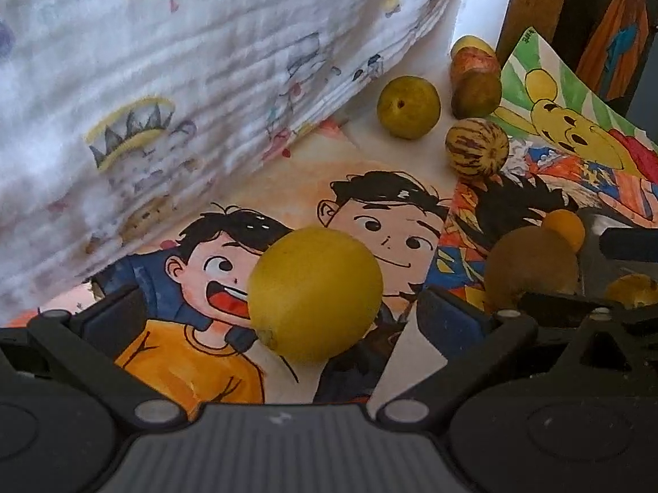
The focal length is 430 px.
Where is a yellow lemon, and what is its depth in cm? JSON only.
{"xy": [464, 42], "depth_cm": 50.6}
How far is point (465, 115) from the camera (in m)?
0.414
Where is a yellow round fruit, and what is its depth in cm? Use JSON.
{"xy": [314, 298], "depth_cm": 16.4}
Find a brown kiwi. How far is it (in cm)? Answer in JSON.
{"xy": [531, 259], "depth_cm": 19.6}
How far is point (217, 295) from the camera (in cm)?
20.4
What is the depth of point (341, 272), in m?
0.170
